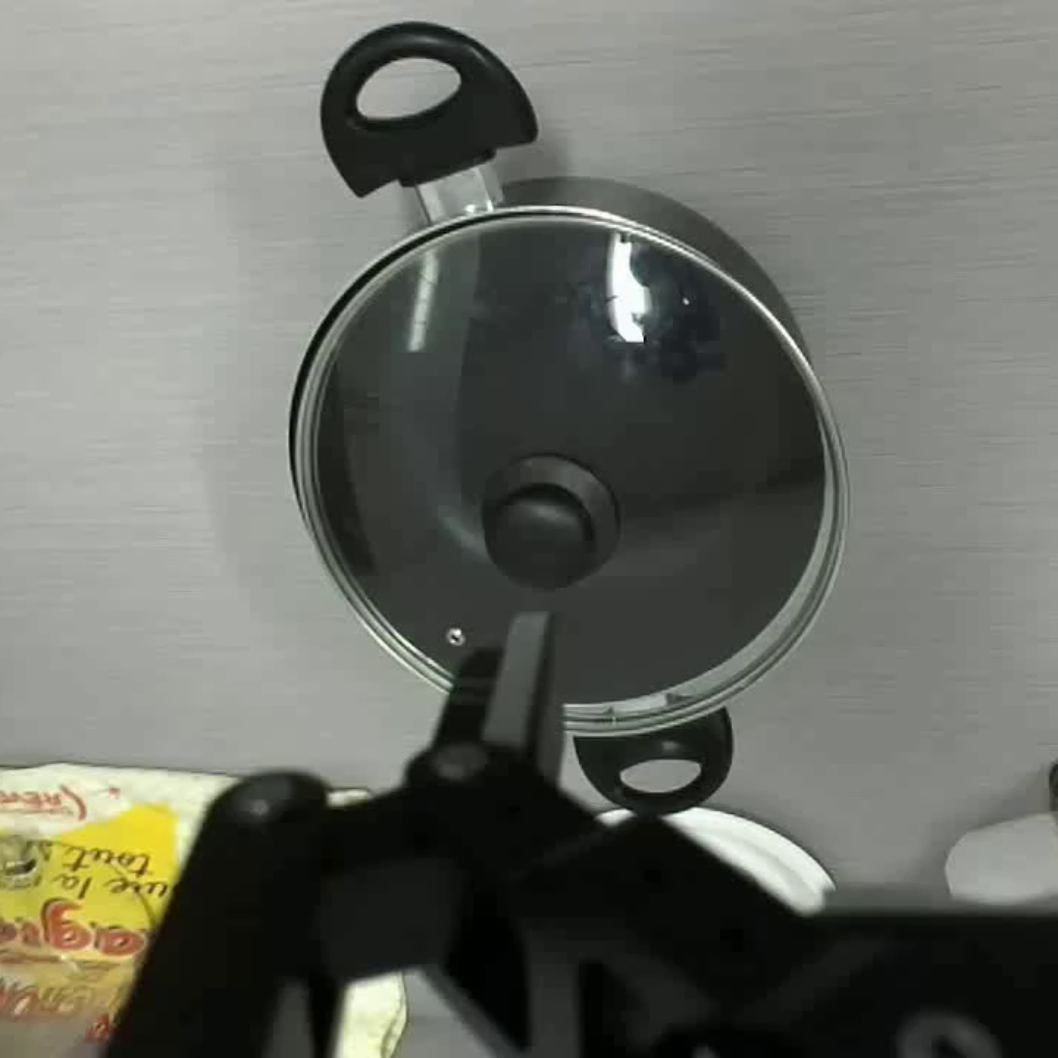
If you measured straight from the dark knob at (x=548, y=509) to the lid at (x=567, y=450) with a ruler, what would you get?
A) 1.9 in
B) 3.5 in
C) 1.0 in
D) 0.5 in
A
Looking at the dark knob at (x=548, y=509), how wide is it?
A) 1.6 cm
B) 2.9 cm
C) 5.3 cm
C
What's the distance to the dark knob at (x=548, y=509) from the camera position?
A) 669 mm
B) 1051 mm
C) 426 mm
C
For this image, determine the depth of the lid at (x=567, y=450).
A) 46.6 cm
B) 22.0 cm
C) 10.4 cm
A
